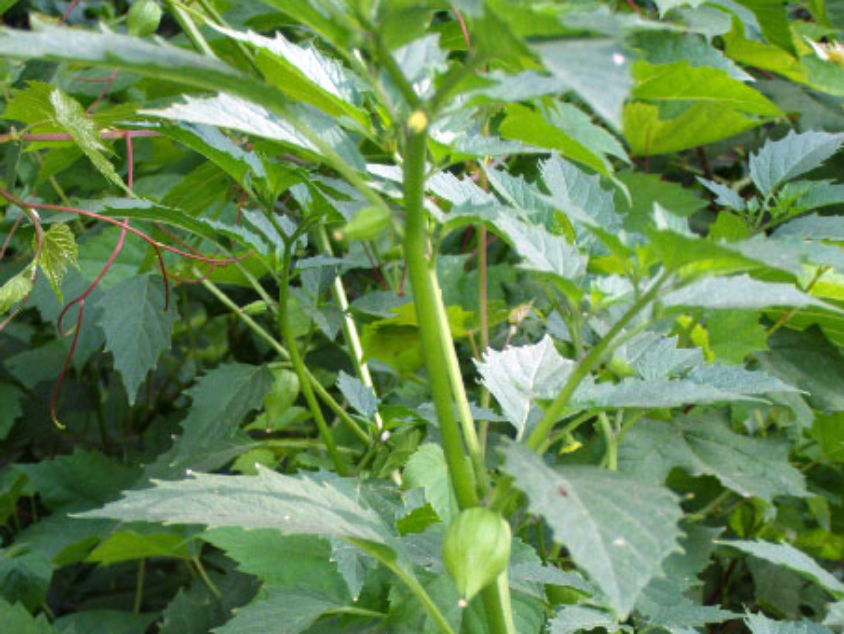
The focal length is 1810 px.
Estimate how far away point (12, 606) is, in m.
0.900
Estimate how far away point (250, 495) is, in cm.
46.7
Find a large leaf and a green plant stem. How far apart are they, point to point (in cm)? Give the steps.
Large leaf: at (259, 506), depth ~ 46.3 cm
Green plant stem: at (470, 493), depth ~ 46.6 cm
Gap in the image plane ~ 5.4 cm
Depth gap = 46.6 - 46.3 = 0.3 cm
Total distance = sqrt(gap in the image plane**2 + depth gap**2) = sqrt(5.4**2 + 0.3**2) = 5.4 cm
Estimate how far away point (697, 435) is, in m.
0.906
